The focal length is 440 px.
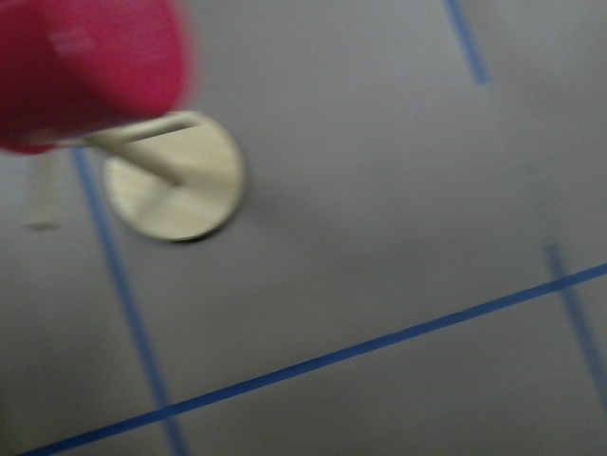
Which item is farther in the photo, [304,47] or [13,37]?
[304,47]

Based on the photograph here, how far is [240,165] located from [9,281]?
25.1 cm

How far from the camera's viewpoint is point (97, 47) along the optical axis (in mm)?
158

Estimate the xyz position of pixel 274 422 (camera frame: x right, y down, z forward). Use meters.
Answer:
(-0.027, 0.181, 0.414)

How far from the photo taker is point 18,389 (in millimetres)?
421

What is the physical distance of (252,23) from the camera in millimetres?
430

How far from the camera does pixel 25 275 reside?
0.426 metres

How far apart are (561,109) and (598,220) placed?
111mm

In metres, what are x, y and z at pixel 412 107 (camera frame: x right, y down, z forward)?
(0.104, -0.117, 0.424)

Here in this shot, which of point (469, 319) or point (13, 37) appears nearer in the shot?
point (13, 37)

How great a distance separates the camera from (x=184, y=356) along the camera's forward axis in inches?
16.50

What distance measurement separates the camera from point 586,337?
1.344 feet

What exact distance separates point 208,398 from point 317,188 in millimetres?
224

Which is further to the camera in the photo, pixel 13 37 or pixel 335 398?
pixel 335 398

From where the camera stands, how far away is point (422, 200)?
420 mm

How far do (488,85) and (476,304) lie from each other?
209 millimetres

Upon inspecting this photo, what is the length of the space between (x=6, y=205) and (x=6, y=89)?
326mm

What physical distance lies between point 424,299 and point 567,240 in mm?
146

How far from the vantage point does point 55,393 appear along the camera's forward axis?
420mm

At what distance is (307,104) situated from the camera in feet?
1.398

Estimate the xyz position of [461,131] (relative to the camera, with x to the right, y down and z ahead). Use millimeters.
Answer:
(151, -94, 422)
